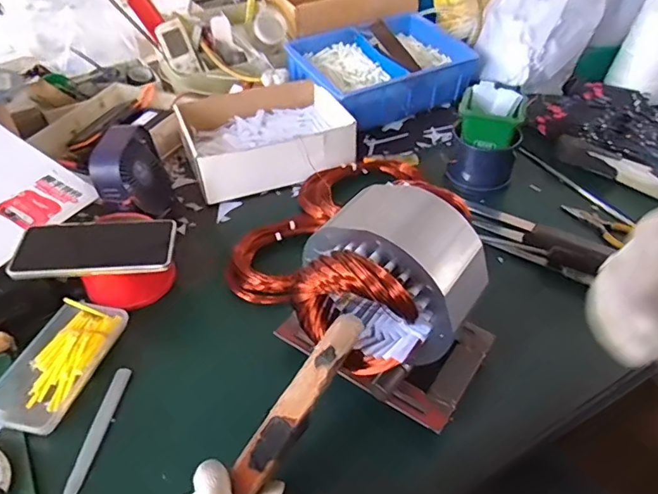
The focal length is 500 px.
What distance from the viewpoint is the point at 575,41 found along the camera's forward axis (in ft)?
2.89

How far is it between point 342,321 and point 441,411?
0.13 meters

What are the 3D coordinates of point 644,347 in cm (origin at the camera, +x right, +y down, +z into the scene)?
(15.4, 4.9, 23.6)

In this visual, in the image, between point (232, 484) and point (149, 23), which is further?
point (149, 23)

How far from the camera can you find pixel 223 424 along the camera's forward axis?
474mm

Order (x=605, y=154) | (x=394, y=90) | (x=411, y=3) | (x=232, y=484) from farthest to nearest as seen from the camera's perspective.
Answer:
(x=411, y=3) → (x=394, y=90) → (x=605, y=154) → (x=232, y=484)

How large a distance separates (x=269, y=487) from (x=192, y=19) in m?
0.87

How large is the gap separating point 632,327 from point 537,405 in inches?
15.22

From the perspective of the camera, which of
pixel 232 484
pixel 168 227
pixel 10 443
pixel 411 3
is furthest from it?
pixel 411 3

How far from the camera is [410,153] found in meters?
0.83

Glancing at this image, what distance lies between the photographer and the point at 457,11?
1052mm

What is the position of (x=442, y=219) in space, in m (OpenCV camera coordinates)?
(0.095, -0.022, 0.413)

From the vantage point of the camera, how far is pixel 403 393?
18.67 inches

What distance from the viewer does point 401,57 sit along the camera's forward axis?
892 mm

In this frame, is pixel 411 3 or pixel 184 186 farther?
pixel 411 3

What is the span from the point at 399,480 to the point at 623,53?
889 millimetres

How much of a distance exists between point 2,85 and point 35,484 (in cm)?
58.0

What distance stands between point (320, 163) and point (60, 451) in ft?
1.65

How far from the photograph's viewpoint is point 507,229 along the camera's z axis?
689 millimetres

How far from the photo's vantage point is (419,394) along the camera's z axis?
1.548 ft

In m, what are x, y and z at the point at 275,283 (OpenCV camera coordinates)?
(-0.064, 0.045, 0.605)

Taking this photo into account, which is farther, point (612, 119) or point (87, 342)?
point (612, 119)

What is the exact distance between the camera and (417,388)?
1.558 feet
